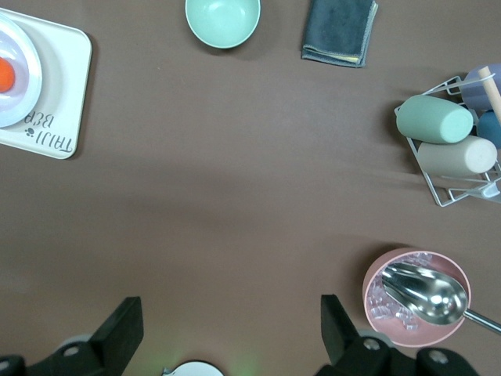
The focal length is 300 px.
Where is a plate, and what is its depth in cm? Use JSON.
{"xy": [18, 101], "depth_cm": 62.9}
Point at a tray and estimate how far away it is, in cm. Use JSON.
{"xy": [48, 132], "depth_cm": 63.7}
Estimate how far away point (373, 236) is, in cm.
64.1
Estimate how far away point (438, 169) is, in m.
0.528
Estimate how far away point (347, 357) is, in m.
0.098
